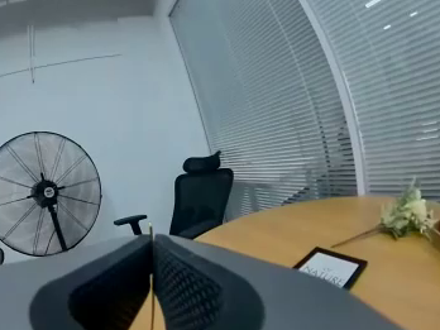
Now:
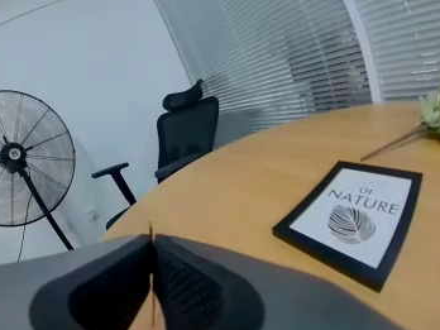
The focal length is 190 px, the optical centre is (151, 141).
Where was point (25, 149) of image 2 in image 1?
[58, 188]
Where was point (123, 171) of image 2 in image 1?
[141, 222]
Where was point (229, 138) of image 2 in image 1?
[238, 209]
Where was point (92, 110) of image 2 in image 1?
[119, 161]
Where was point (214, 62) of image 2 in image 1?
[232, 135]
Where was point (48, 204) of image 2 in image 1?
[68, 241]
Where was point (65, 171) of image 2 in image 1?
[89, 213]
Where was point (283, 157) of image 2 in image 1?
[280, 235]
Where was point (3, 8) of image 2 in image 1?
[52, 51]
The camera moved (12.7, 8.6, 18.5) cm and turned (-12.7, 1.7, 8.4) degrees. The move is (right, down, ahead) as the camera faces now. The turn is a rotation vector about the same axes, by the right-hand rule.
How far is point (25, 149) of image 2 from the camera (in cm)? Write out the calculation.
Match in image 1: (58, 188)
Lens distortion: too large to triangulate
Depth by eye ≈ 98.7 cm
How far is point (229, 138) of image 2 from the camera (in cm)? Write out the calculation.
Match in image 1: (238, 209)
Lens distortion: too large to triangulate
Depth by eye ≈ 122.2 cm
